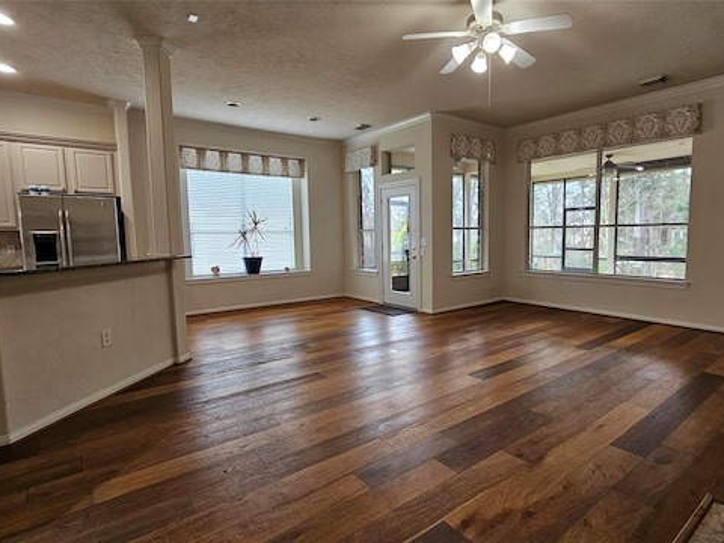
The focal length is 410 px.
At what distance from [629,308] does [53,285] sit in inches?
243

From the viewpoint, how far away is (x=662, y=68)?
401cm

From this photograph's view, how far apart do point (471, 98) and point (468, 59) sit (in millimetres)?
1264

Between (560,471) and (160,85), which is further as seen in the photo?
(160,85)

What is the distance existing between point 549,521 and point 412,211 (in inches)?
199

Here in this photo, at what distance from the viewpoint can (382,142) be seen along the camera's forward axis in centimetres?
677

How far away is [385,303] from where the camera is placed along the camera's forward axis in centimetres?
700

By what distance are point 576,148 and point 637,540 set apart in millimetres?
5405

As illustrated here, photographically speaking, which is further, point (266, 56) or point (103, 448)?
point (266, 56)

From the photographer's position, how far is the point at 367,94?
499 cm

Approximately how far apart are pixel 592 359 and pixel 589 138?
3.44 m

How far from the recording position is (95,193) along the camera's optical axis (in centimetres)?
572

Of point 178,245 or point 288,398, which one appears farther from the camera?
point 178,245

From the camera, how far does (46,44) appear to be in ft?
12.8

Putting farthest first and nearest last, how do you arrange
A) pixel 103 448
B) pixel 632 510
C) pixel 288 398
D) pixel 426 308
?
pixel 426 308 → pixel 288 398 → pixel 103 448 → pixel 632 510

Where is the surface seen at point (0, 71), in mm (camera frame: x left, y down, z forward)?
(3722, -2084, 4649)

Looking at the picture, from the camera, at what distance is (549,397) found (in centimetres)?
287

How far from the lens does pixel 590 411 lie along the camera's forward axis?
2.63 metres

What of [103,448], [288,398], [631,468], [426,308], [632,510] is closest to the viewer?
[632,510]

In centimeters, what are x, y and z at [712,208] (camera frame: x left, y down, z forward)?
(-412, -74, 436)

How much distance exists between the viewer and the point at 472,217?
6.56m

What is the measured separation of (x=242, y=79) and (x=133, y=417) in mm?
3524

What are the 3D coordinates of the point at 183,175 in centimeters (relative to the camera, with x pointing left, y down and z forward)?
(265, -145, 645)
